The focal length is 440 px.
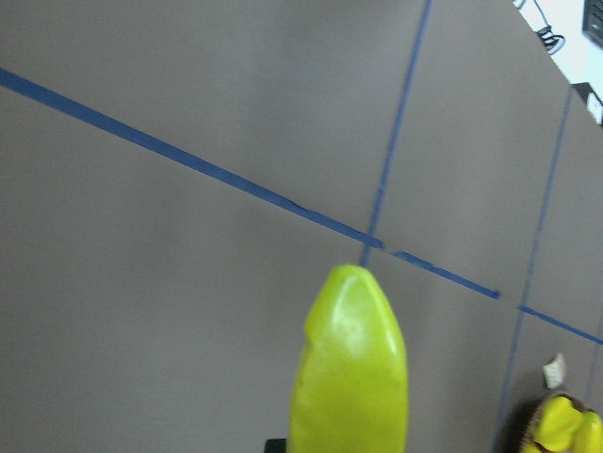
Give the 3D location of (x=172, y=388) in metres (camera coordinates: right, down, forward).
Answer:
(-0.104, 0.128, 0.352)

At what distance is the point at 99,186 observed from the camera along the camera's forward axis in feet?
0.997

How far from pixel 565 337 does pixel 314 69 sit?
761mm

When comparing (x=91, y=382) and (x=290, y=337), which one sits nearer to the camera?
(x=91, y=382)

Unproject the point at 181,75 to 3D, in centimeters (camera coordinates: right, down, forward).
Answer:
(-9.1, -11.6, 33.2)

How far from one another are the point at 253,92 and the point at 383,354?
287 millimetres

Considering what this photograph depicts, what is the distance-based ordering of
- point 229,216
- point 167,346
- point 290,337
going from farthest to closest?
point 290,337 → point 229,216 → point 167,346

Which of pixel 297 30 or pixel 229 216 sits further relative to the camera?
pixel 297 30

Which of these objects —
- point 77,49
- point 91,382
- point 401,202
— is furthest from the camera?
point 401,202

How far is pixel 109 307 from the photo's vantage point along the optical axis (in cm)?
31.6

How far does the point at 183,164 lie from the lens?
34.0 centimetres

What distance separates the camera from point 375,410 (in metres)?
0.137

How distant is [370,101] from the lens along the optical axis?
1.507ft

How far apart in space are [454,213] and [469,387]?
0.265 m

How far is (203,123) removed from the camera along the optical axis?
0.347 metres

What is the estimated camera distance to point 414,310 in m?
0.541

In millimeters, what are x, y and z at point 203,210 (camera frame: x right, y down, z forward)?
(-79, -15, 354)

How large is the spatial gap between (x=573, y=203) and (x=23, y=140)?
872 millimetres

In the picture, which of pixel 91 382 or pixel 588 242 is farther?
pixel 588 242

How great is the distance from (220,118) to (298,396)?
0.265 metres

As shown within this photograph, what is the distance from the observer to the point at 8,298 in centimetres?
27.7

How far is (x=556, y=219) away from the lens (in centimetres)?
77.5

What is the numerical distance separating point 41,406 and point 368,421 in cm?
25.9
